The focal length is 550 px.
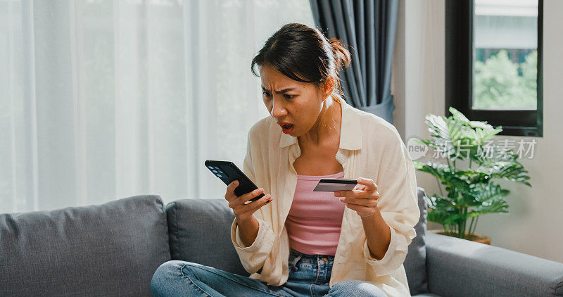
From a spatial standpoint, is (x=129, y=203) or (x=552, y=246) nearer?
(x=129, y=203)

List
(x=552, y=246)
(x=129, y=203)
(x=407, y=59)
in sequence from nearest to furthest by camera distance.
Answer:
(x=129, y=203) < (x=552, y=246) < (x=407, y=59)

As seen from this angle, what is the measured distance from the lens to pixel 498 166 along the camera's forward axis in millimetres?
2422

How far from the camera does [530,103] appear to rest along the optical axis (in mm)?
2639

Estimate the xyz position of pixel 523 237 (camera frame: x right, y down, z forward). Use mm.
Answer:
(1137, 419, 2572)

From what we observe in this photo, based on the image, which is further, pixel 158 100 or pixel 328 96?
pixel 158 100

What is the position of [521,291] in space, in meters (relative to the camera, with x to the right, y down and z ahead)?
(0.79, 0.47, 1.79)

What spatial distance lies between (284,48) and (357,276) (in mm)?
733

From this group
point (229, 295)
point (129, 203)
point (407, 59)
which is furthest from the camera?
point (407, 59)

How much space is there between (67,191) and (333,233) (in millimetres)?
1162

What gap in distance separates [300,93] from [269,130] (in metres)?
0.37

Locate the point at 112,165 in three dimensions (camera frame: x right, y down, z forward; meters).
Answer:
(-0.71, 0.07, 2.31)

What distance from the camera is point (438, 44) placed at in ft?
9.74

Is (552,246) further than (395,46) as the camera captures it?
No

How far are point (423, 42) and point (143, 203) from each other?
1.73 meters

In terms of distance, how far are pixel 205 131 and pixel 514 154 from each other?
1.41m

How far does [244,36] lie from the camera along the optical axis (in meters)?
2.53

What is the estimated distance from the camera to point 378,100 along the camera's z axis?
2846 millimetres

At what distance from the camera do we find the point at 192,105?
245 cm

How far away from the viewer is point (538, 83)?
8.29 feet

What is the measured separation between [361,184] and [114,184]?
125cm

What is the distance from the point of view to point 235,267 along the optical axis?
205cm

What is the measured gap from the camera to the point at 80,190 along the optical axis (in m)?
2.25
